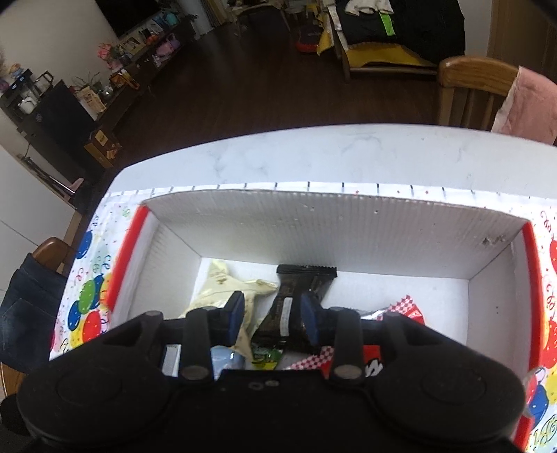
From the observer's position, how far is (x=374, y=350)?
0.14 meters

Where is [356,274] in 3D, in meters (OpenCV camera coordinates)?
(0.074, 0.033, 0.221)

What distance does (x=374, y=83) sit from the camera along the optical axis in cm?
142.4

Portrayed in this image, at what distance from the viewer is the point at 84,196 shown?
1.71 metres

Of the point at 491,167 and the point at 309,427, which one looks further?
the point at 491,167

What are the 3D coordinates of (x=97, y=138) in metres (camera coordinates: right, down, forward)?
(-1.432, -0.806, 1.647)

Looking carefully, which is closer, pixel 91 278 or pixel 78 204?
pixel 91 278

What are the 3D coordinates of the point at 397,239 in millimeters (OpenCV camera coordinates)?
(84, 1, 160)

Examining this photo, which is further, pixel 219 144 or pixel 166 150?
pixel 166 150

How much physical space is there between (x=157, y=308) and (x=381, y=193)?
0.20 meters

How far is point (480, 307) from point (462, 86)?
0.47 m

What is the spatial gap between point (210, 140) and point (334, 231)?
1.59 metres

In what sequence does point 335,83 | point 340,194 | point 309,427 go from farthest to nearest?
point 335,83 → point 340,194 → point 309,427

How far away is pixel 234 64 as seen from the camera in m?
2.10

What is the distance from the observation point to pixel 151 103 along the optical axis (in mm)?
2203

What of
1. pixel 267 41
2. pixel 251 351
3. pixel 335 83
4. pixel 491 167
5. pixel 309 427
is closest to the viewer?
pixel 309 427

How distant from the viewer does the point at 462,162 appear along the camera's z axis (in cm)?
24.1

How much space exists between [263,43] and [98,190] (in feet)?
7.29

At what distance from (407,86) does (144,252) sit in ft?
6.00

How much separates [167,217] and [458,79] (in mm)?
561

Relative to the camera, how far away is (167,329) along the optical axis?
0.09 meters

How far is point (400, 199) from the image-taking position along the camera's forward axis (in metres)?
0.13

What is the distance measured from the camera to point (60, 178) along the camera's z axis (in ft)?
5.33
